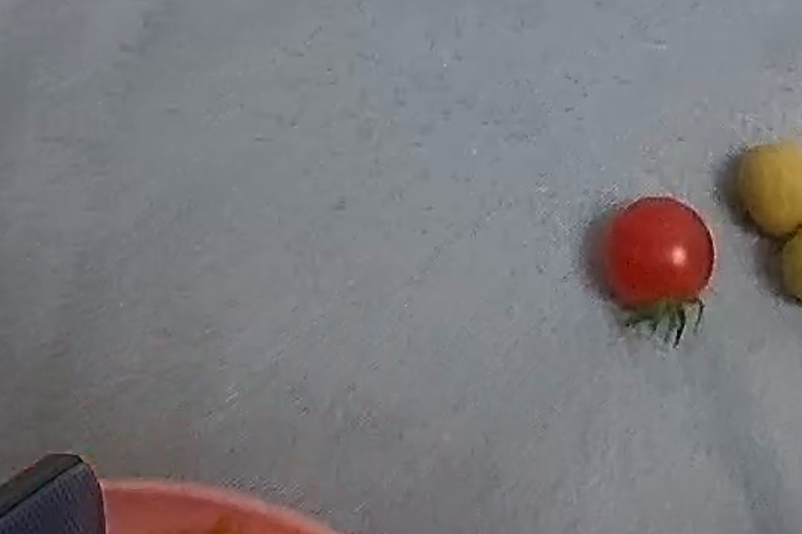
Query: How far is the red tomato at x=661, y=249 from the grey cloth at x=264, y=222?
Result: approx. 114 millimeters
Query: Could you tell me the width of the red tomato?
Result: approx. 31 millimeters
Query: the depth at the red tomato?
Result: approx. 298 millimeters
